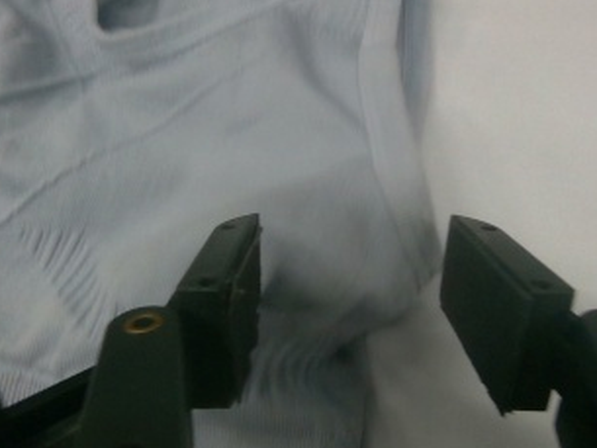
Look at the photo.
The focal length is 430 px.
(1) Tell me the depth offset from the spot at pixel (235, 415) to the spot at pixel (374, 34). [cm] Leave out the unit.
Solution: 4.4
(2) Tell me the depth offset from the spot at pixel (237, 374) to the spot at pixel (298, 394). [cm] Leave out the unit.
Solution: 6.8
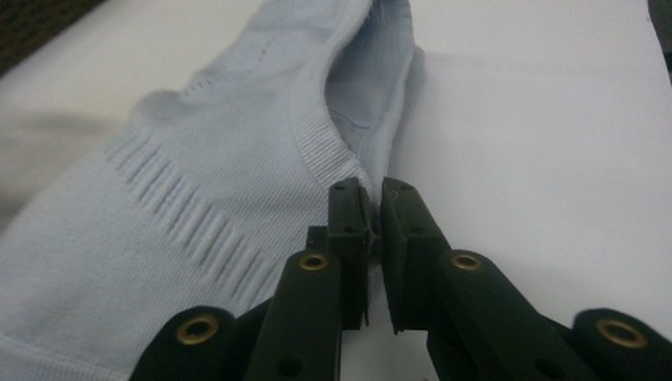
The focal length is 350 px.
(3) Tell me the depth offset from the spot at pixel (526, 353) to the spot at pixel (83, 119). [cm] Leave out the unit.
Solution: 23.2
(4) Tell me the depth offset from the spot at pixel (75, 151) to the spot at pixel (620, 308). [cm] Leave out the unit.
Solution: -11.1
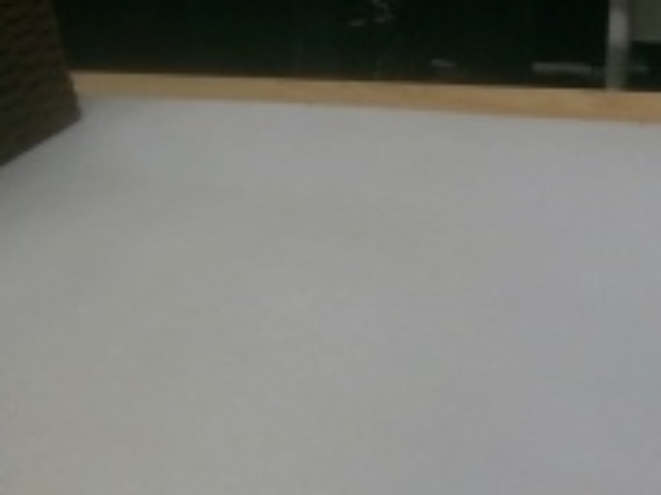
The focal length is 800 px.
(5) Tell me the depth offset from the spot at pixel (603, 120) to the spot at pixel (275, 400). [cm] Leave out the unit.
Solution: -17.2
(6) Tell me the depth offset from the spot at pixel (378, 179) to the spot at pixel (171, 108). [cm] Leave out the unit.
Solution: 13.0
